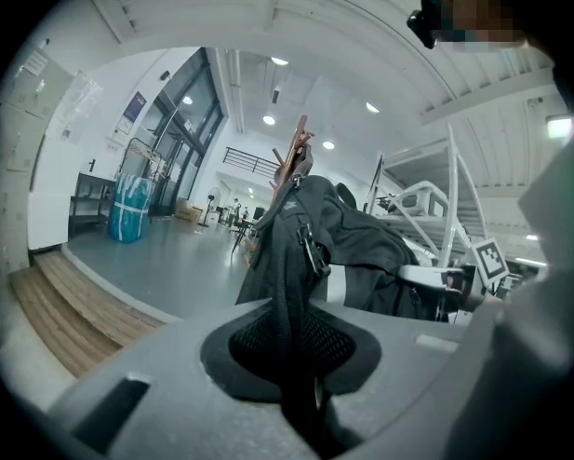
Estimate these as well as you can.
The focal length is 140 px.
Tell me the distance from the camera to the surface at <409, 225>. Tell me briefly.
About 0.80 meters.
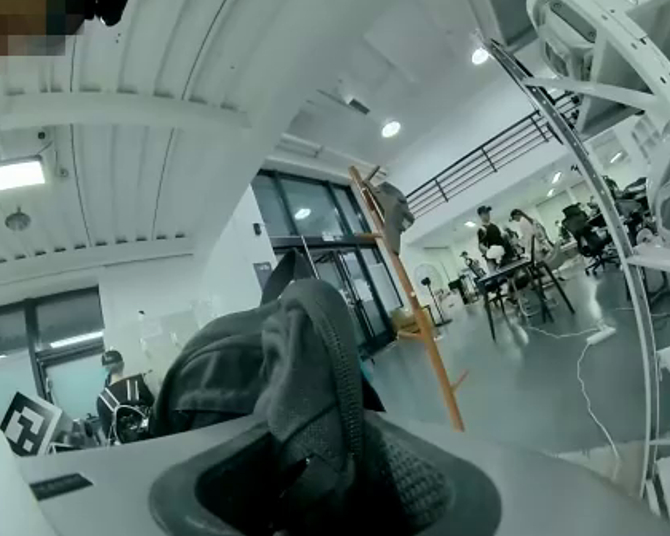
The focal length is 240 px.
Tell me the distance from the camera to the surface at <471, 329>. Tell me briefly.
About 3.50 meters.
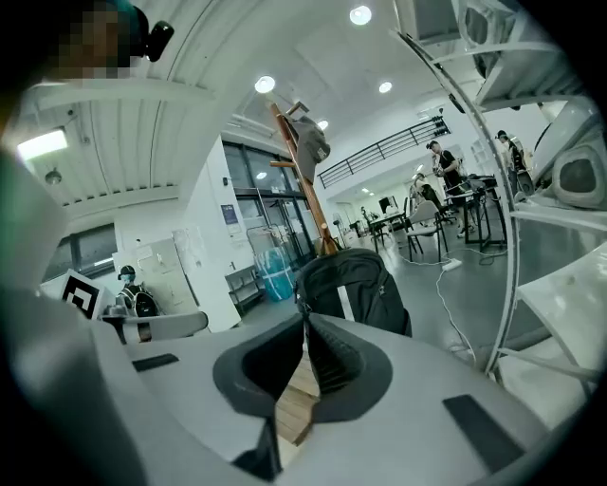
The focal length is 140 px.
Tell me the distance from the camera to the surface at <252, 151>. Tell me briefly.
About 4.17 meters.
